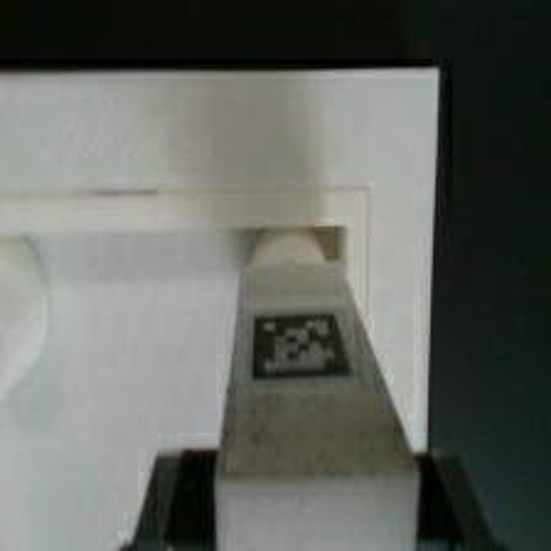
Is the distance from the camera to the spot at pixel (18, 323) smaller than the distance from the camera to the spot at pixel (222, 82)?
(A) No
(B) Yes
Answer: A
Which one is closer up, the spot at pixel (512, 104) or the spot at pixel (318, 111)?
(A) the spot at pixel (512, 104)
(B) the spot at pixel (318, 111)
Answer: B
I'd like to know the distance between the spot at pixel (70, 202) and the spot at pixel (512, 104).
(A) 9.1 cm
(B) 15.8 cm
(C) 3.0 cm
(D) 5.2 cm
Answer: B
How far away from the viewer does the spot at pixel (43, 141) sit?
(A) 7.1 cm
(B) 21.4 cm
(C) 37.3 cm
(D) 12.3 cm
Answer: D
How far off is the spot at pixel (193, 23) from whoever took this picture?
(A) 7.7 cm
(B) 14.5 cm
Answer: B
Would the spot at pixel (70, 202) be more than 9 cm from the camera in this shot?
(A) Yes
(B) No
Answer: A
